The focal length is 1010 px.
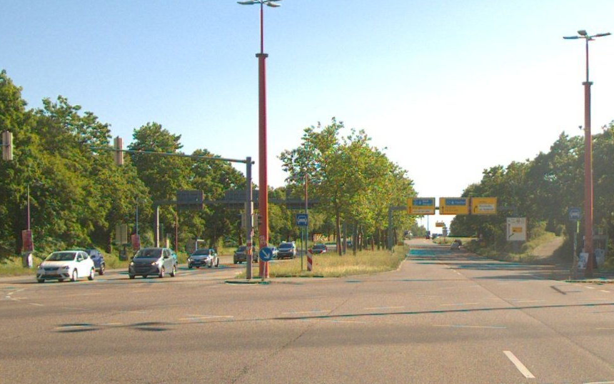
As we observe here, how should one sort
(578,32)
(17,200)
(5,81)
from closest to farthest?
(578,32) → (5,81) → (17,200)

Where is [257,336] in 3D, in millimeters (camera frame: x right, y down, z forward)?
(-858, 2382, 17566)

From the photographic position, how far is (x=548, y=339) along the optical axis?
1691 centimetres

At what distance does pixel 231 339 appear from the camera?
55.5 feet

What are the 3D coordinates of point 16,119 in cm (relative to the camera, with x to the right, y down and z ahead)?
(-1870, -446, 6827)

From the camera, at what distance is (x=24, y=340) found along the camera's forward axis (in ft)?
56.5

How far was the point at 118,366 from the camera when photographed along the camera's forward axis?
13.4 meters

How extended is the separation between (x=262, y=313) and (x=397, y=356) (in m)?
9.31

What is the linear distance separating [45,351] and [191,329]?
4135 mm

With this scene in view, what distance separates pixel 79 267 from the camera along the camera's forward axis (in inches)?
1945

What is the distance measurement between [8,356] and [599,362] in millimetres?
8296

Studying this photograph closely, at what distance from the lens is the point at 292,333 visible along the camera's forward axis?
718 inches

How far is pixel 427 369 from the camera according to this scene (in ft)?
42.2

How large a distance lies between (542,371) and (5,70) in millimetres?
61090

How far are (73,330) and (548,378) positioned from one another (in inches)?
400

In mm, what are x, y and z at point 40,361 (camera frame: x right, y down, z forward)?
(-3597, 2195, 14107)

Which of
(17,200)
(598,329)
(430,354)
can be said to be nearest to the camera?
(430,354)

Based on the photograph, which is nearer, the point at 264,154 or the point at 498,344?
the point at 498,344

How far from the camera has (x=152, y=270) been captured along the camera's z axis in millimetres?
51120

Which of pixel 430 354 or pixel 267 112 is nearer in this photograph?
pixel 430 354

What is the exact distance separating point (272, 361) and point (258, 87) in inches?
1402

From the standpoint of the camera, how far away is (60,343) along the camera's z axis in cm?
1654

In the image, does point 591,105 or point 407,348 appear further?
point 591,105
